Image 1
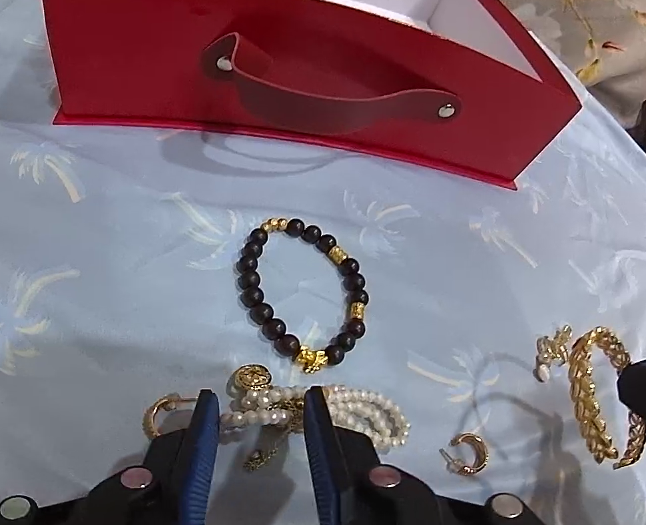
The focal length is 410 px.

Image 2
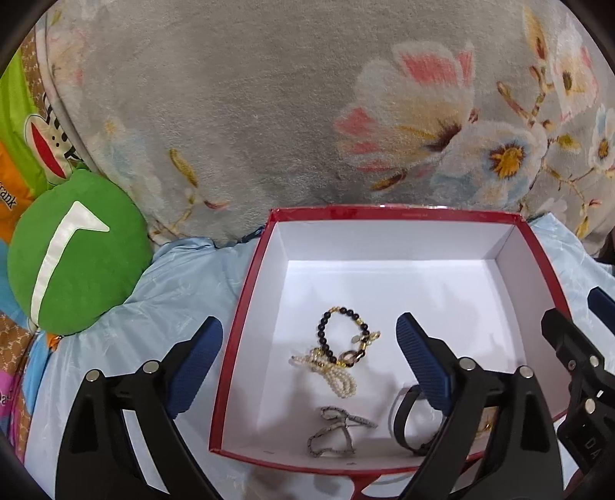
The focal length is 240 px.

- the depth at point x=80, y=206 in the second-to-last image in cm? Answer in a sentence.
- The depth is 16.4 centimetres.
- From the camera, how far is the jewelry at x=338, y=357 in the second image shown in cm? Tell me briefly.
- Roughly 22.8 centimetres.
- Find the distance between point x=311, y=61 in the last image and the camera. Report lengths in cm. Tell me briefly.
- About 18.6 centimetres.
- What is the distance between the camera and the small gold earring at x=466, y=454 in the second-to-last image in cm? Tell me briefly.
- Roughly 14.8 centimetres.
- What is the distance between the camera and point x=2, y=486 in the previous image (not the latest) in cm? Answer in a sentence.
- It's roughly 8.6 centimetres from the lens.
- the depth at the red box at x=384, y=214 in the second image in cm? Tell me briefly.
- Depth: 25.0 centimetres.
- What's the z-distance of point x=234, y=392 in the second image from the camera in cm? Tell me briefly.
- Roughly 15.5 centimetres from the viewpoint.
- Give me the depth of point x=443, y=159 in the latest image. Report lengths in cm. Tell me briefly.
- About 26.8 centimetres from the camera.
